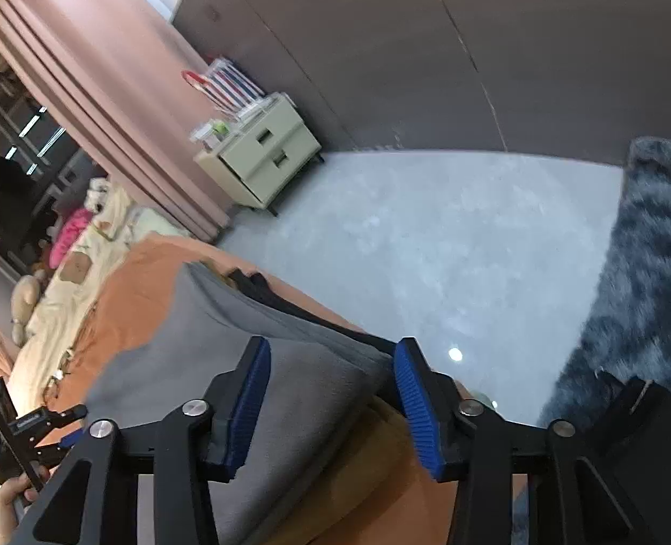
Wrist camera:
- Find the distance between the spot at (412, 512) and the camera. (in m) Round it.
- Estimated at 0.17 m.
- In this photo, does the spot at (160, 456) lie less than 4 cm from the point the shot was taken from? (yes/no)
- no
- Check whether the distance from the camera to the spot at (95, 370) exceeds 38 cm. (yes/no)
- yes
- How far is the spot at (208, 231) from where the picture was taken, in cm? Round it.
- Close to 157 cm.
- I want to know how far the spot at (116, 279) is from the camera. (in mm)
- The depth is 768 mm.
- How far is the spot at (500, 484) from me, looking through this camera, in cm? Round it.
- Close to 6 cm.
